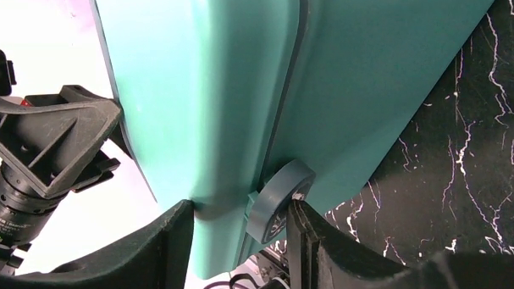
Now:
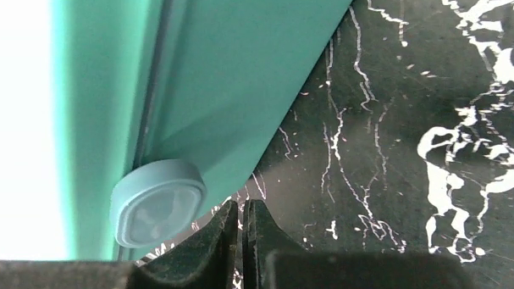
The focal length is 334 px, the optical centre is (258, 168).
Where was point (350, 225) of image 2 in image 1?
[474, 246]
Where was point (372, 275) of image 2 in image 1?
on the gripper
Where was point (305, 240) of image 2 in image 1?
[420, 255]
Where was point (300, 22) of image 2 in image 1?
[424, 38]
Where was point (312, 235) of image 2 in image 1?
[428, 250]
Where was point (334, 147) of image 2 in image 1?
[459, 161]
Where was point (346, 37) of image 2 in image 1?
[481, 46]
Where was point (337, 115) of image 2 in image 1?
[465, 128]
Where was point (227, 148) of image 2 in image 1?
[343, 159]
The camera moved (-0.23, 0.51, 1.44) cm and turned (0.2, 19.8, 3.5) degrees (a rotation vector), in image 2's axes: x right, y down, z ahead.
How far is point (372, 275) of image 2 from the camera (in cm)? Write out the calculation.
In image 1: it moves with the camera, so can't triangulate
Depth by eye ~ 3.3 cm
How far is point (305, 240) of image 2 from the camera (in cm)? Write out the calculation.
In image 1: (420, 255)
Lens distortion: small
Without the rotation = (420, 255) rotated by (-0.2, -19.8, -3.5) degrees = (298, 242)
Shift in x = 298 - 305 = -7 px, too small to triangulate
Depth by eye ~ 26.6 cm
